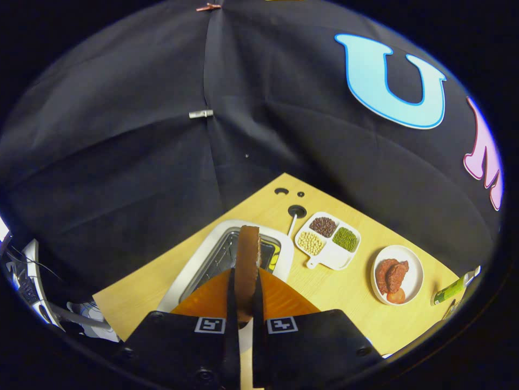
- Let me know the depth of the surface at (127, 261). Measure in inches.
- 22.8 inches.
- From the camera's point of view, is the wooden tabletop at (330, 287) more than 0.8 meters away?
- No.
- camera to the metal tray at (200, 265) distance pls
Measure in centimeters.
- 19.8 centimeters.
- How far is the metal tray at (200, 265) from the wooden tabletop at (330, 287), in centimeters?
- 29.5 centimeters.
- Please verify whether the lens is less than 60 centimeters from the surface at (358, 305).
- Yes.
